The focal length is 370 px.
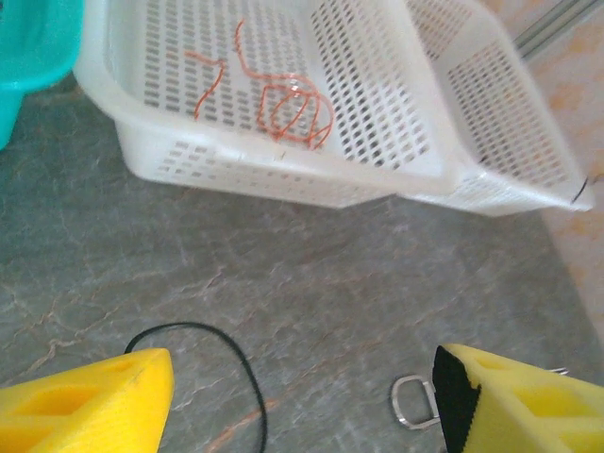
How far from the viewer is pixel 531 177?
0.479 m

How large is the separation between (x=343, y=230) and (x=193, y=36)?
0.746 ft

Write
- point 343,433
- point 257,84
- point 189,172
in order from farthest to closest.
point 257,84 → point 343,433 → point 189,172

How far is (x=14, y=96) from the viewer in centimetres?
16.4

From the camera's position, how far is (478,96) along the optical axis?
554mm

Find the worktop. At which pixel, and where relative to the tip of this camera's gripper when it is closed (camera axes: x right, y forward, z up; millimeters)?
(330, 283), offset (27, 217, -12)

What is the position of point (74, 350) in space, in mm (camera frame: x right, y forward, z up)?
(-120, 198, -66)

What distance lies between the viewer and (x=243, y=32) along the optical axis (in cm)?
38.2

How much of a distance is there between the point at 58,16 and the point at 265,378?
0.736ft

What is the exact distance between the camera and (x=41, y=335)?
19.4cm

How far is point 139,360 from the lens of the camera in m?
0.082

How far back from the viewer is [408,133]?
319mm

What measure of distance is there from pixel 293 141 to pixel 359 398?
22.9cm

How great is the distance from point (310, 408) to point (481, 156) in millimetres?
439

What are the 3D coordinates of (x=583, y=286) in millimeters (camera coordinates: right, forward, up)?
(465, 597, -96)

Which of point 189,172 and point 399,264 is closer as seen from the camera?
point 189,172

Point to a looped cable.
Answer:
(255, 386)

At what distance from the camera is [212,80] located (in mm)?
330

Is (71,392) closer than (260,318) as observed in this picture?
Yes
